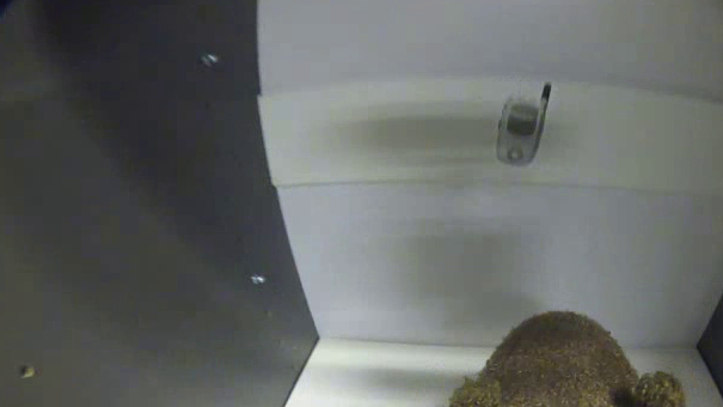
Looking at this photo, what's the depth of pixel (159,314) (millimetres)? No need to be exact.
160 mm.
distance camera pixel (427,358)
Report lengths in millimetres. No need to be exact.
272 mm.
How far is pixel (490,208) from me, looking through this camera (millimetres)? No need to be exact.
232 mm.
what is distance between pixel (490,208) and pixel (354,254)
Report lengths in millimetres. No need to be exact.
102 mm.
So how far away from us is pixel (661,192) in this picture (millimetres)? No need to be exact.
190 mm.
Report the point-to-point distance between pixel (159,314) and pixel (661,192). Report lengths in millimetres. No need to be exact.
287 mm.
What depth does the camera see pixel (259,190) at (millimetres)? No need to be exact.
255 mm.
